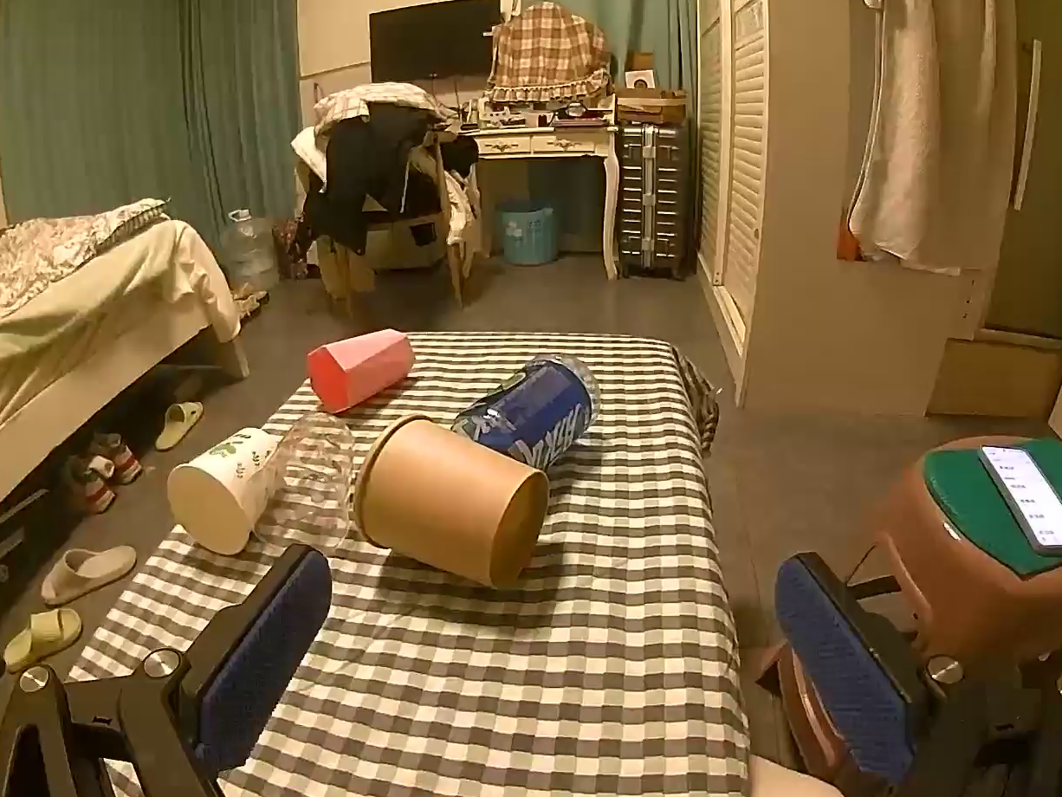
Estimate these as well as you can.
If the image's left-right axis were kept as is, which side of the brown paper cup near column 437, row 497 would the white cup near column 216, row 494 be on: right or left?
left
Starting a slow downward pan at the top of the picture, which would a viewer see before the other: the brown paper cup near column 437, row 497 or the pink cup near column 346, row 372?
the pink cup
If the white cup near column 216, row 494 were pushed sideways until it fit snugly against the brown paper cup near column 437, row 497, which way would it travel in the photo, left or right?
right
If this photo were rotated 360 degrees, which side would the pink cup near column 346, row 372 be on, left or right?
left
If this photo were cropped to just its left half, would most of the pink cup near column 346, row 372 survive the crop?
yes
